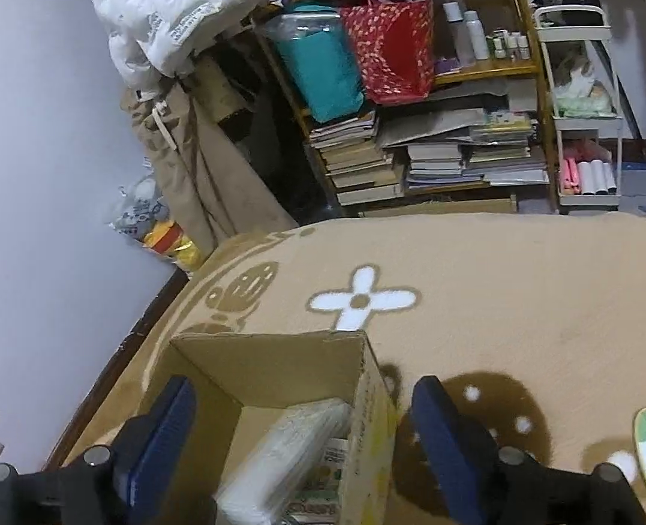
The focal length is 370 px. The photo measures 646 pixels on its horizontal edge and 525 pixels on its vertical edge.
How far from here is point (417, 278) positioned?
0.355 meters

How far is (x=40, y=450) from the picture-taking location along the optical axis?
2.642 feet

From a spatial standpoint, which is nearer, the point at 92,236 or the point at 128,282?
the point at 92,236

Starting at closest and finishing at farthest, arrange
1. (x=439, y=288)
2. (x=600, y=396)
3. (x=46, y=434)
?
1. (x=600, y=396)
2. (x=439, y=288)
3. (x=46, y=434)

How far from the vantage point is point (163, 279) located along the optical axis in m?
1.268

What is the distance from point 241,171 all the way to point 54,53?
31.61 inches

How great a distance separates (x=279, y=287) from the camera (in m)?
0.429

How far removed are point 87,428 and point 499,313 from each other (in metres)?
0.503

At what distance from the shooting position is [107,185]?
1056 mm

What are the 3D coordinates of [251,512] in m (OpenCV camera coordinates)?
(-0.043, 0.157, 0.191)

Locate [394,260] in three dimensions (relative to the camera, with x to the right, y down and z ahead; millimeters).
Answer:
(75, -2, 387)

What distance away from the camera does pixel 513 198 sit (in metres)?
0.966

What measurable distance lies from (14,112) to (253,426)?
1.161 meters

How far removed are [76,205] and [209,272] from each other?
758 mm

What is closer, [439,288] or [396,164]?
[439,288]

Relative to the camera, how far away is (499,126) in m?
0.862

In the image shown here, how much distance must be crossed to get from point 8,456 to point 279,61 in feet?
4.668

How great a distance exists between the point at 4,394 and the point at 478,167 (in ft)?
5.088

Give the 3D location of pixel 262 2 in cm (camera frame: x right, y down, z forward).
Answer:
(-14.1, -66.1, 75.8)

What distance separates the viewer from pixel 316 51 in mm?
789

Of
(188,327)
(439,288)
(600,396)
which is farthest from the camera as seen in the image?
(188,327)

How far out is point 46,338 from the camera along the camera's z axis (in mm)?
882
